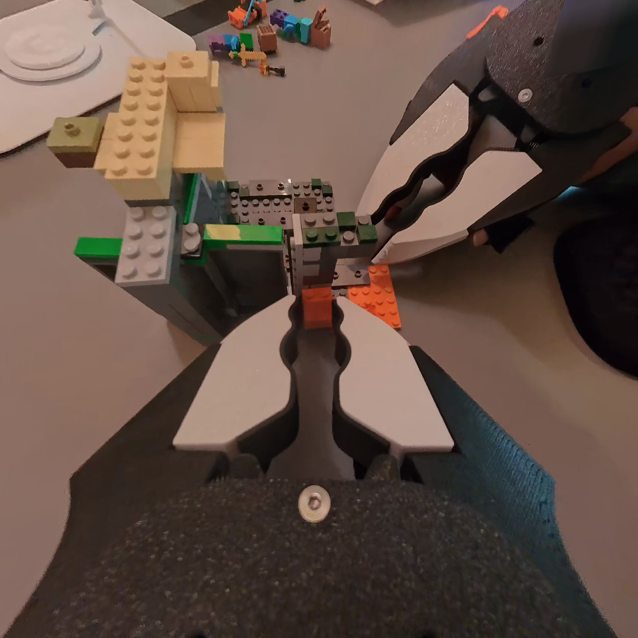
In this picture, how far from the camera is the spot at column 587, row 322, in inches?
Around 7.2 in.
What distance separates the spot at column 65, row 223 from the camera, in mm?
Around 193 mm.
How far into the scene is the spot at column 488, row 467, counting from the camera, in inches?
Around 2.3 in.
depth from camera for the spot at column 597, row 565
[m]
Around 0.140 m.
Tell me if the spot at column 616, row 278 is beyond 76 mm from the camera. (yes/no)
Yes.
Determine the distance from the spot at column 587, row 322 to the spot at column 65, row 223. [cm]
Around 37.2 cm.
